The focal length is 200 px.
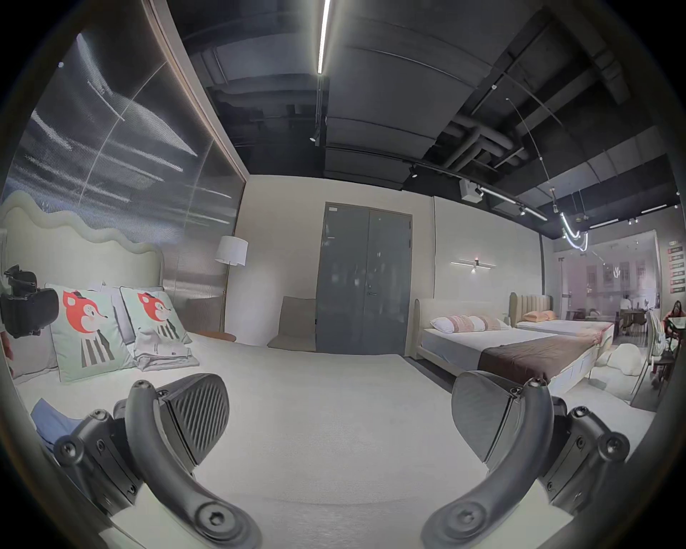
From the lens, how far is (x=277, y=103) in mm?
2150

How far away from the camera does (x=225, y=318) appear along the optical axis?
8.730 ft

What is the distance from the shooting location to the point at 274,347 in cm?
156.0

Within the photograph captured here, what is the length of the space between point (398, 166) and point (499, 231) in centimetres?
268.9

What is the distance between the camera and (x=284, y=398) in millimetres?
653

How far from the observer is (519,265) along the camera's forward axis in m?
3.369

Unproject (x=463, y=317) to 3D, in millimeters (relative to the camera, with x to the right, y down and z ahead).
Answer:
(1800, 619, 2650)

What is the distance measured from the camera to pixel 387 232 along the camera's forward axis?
3.093 meters

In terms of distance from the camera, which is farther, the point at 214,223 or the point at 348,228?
the point at 348,228

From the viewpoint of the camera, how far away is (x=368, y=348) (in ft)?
9.568

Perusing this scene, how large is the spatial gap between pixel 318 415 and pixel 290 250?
2.560 meters

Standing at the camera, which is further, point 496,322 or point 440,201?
point 440,201

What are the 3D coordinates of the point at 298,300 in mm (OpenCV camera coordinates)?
(-480, 264, 2157)

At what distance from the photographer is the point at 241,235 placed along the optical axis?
2.817m

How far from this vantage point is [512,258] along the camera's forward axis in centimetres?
335.3

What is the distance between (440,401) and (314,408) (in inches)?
19.84

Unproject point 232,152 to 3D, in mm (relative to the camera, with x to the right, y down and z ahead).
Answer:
(-1495, -1658, 2154)

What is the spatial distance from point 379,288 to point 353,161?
1.900m

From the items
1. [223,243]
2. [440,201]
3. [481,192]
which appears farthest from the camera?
[440,201]

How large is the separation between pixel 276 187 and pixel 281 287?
159.6 centimetres

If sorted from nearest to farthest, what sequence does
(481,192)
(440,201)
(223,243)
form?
(223,243)
(481,192)
(440,201)

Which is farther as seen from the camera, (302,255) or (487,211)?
(487,211)

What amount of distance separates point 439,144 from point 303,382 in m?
4.024
